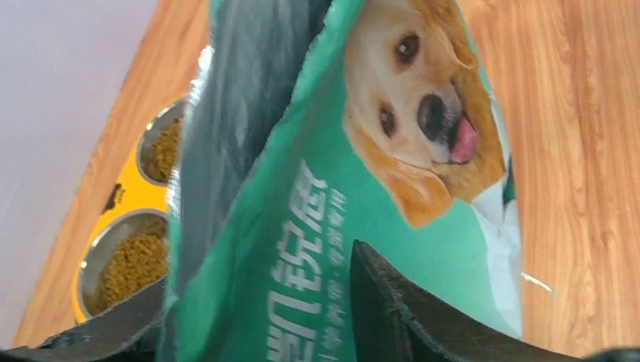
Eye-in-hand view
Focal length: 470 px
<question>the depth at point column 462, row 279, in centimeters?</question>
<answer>about 21.7 cm</answer>
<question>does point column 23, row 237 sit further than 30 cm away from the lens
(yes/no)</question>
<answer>yes</answer>
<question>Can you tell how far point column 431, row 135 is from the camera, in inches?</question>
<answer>about 8.7 in</answer>
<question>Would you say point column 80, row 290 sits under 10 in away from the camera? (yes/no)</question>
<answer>no</answer>
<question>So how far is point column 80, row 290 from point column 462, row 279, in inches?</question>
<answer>about 17.7 in</answer>
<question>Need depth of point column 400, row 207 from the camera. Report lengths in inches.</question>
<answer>about 7.5 in</answer>
